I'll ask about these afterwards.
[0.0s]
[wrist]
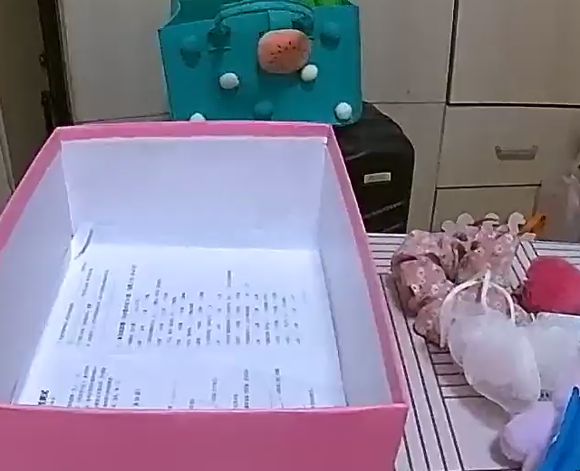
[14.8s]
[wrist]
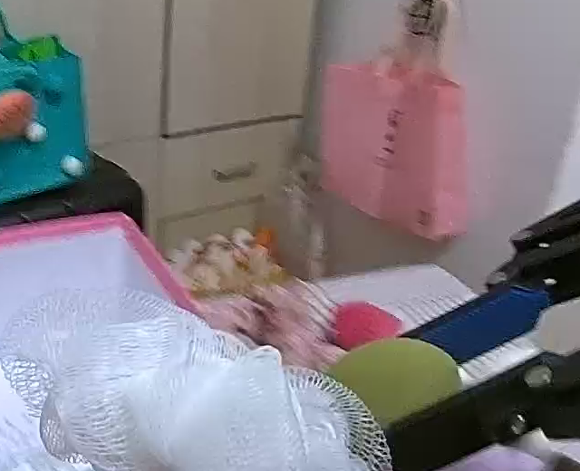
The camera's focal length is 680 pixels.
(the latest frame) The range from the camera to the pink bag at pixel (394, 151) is 1167 mm.
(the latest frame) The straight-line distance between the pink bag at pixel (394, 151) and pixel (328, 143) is 165 mm.
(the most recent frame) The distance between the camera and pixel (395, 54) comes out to 1176 mm.
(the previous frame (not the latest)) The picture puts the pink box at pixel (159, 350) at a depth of 430 mm.
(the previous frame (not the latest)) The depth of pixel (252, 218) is 519 mm.
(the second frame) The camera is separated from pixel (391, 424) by 182 mm.
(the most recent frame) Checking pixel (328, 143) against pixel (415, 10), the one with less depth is pixel (415, 10).
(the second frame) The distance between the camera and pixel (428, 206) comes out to 1102 mm.
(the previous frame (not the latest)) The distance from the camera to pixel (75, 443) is 246 mm.
